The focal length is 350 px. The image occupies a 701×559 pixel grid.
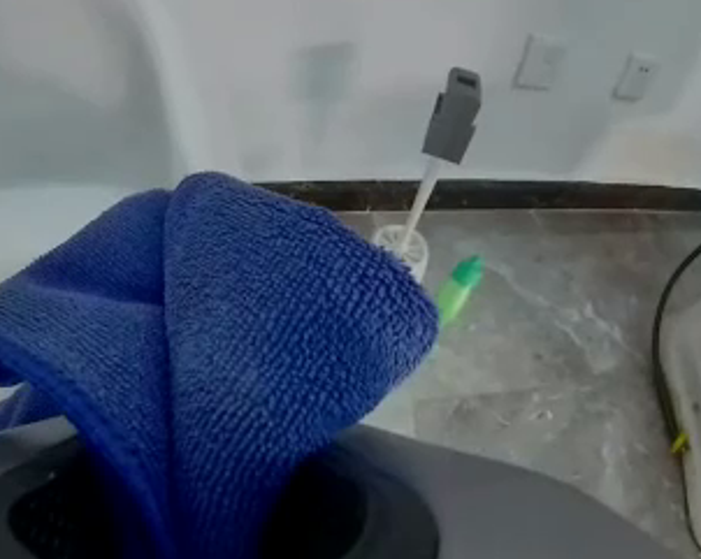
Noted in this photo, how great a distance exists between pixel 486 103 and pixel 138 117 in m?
0.645

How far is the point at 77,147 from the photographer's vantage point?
0.580 ft

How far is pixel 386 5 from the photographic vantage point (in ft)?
1.462

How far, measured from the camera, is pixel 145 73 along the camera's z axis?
141 millimetres

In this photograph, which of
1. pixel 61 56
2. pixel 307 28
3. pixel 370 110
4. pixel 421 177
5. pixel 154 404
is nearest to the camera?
pixel 154 404

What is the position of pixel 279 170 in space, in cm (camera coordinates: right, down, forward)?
(-13.2, -21.7, 67.4)

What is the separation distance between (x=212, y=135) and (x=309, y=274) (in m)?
0.128

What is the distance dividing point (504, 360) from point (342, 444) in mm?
697

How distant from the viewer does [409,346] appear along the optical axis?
84 mm

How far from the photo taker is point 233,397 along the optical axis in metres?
0.067

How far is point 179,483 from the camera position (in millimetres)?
65

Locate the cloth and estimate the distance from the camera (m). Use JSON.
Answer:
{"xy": [233, 332], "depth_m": 0.072}

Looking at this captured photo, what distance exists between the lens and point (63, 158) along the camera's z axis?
0.179m

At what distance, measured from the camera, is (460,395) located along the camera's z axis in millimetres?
652

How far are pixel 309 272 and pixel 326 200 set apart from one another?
703 millimetres

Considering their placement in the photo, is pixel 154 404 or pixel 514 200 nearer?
pixel 154 404

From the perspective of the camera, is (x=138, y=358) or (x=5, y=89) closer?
(x=138, y=358)

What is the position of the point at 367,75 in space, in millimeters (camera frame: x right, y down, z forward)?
(47, -326, 539)
